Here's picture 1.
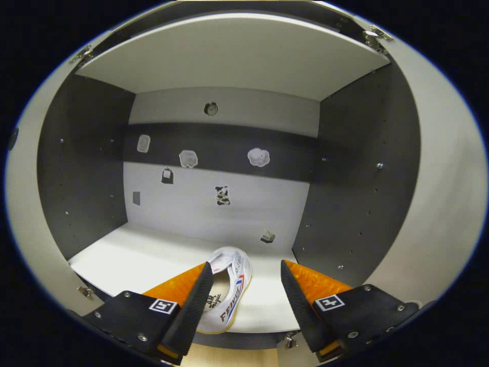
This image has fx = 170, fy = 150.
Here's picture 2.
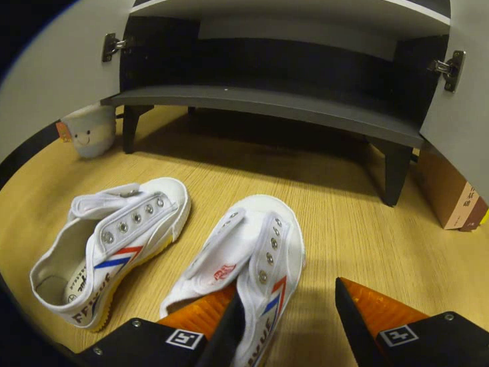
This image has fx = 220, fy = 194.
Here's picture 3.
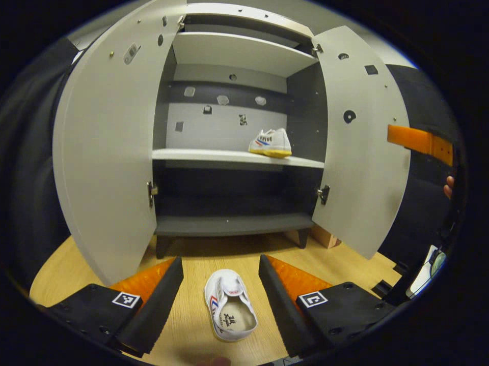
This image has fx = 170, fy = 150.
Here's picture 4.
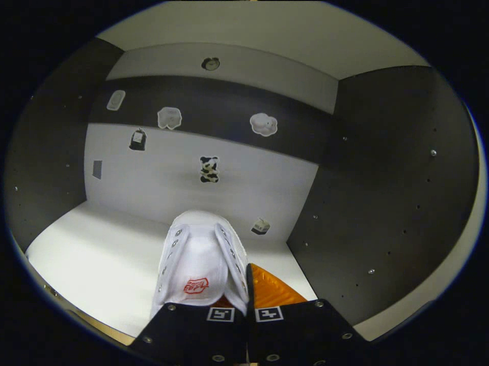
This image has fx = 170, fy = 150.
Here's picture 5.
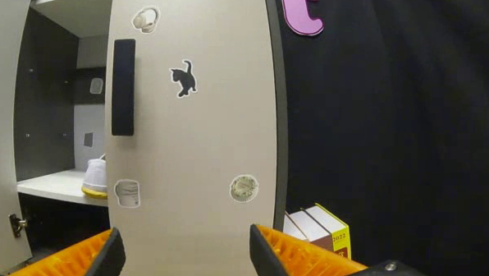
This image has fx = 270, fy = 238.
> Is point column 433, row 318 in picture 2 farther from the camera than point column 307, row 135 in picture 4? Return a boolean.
false
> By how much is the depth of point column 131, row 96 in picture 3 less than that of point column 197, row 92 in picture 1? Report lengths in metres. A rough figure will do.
0.18 m
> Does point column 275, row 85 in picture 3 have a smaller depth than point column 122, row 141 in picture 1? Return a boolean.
false
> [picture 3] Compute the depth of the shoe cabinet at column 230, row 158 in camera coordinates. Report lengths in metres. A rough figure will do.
about 0.37 m
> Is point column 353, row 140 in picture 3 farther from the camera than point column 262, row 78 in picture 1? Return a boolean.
true
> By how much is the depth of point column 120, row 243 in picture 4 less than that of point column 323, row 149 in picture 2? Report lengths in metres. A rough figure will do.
0.19 m
